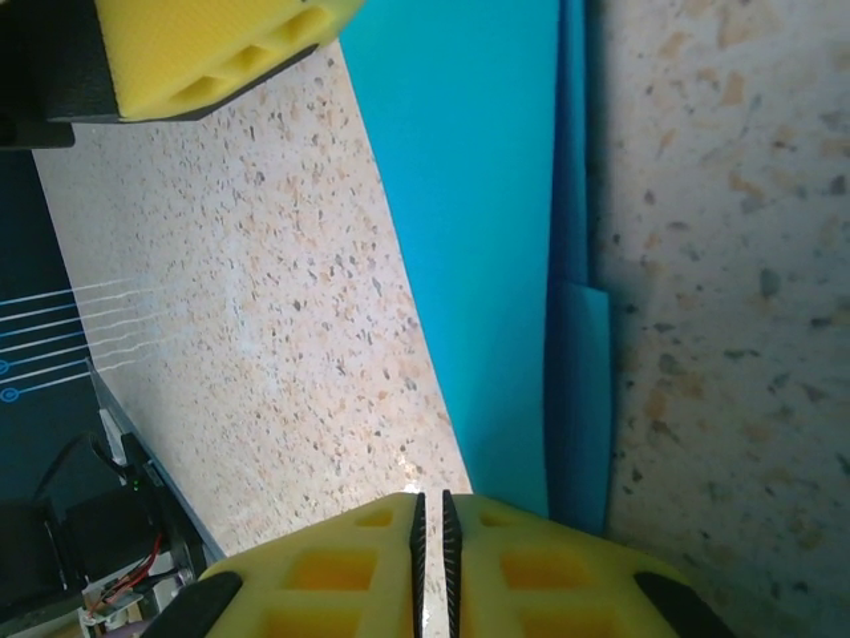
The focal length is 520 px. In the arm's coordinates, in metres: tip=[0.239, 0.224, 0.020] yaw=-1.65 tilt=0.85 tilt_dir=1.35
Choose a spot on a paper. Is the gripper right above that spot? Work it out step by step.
Paper: at (492, 239)
Going straight down, the gripper lands at: (474, 492)
Gap right in the picture ≈ 0.002 m
Gap up in the picture ≈ 0.049 m
Picture right, in the arm's axes = (cos(yaw), sin(yaw)) = (cos(-1.65), sin(-1.65)) = (-0.079, -0.997)
Picture up, in the arm's axes = (-sin(yaw), cos(yaw)) = (0.997, -0.079)
Move = gap right × picture right + gap up × picture up = 0.002 × (-0.079, -0.997) + 0.049 × (0.997, -0.079) = (0.049, -0.006) m
Target = tip + move = (0.239, 0.224) + (0.049, -0.006) = (0.288, 0.218) m
Distance to move = √(0.049² + (-0.006)²) = 0.049 m
Lined up (within 0.02 m)? 0.049 ≥ 0.02, so no
